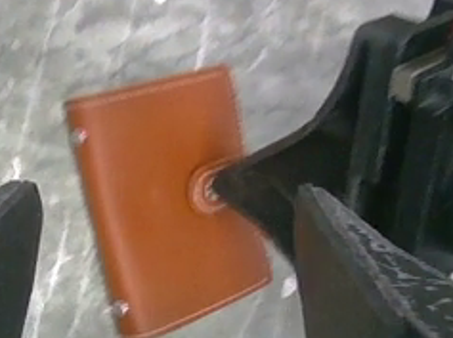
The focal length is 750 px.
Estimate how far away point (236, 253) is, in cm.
33.7
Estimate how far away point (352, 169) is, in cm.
24.6
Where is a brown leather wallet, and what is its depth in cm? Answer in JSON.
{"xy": [182, 256], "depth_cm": 32.1}
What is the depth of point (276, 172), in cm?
28.3
